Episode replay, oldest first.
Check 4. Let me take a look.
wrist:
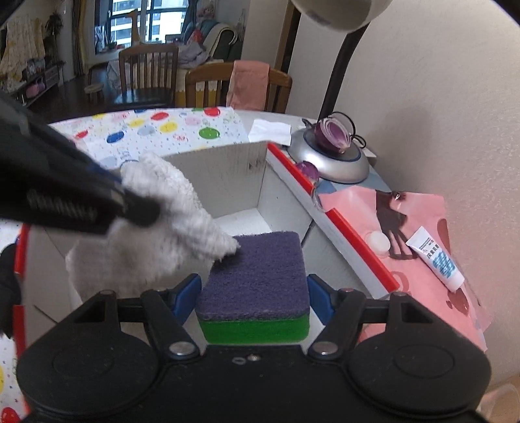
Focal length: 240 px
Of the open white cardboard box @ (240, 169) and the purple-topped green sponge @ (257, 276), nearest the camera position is the purple-topped green sponge.
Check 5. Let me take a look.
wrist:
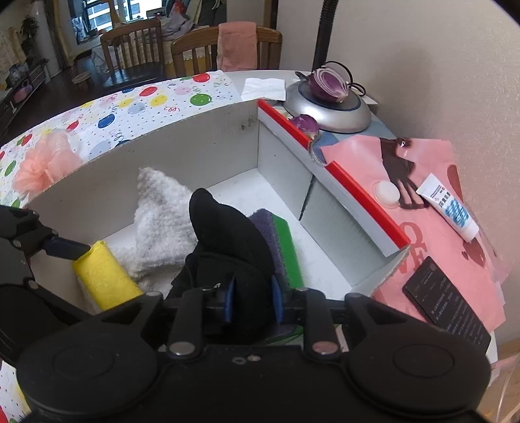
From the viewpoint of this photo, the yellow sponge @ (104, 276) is 17.3 centimeters away.
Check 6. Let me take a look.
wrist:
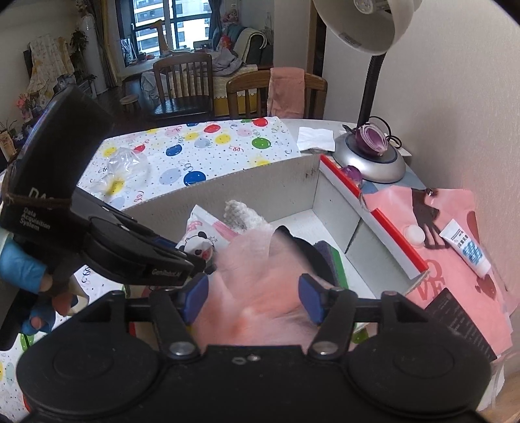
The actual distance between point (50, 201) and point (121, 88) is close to 458.7 centimeters.
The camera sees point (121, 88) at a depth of 332.6 centimeters.
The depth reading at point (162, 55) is 309.2 centimeters.
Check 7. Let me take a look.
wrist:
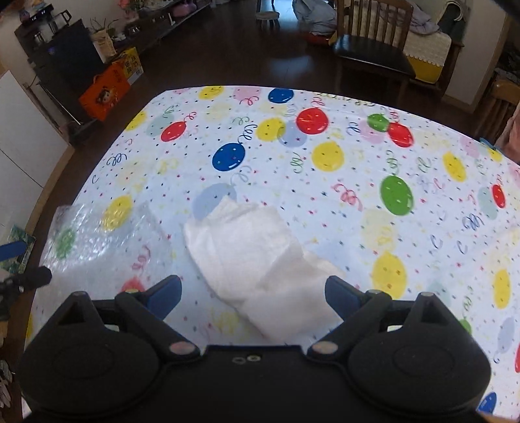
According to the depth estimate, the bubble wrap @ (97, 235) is 25.6 centimeters from the camera.
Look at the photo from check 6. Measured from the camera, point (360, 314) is 8.8 centimeters away.
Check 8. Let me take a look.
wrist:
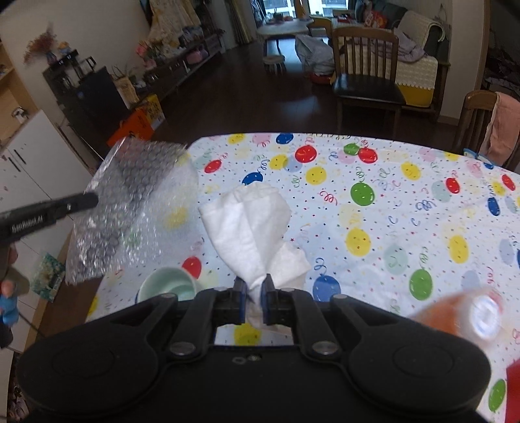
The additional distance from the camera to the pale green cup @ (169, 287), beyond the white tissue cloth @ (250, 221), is 15.6 centimeters.
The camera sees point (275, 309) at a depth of 10.1 centimeters.
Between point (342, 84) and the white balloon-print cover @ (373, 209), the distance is 126.4 centimeters.
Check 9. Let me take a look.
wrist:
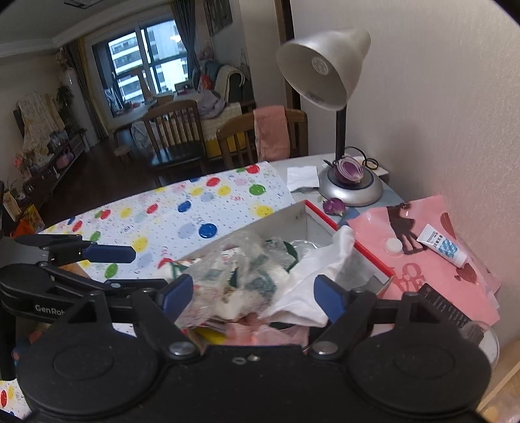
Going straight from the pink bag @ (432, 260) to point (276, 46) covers 199.3 centimeters.
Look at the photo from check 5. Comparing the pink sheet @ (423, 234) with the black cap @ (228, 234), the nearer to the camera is the black cap.
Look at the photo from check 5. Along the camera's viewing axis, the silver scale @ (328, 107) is 36.7 centimeters out.
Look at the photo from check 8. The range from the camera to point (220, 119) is 200.9 centimeters.
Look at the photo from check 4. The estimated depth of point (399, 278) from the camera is 28.3 centimeters.
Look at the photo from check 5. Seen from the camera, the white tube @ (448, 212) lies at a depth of 26.8 centimeters.
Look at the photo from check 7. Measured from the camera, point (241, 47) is 181.2 centimeters away.
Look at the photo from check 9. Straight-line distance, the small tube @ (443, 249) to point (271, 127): 90.2 centimeters.
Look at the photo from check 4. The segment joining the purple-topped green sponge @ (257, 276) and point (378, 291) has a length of 10.1 centimeters.
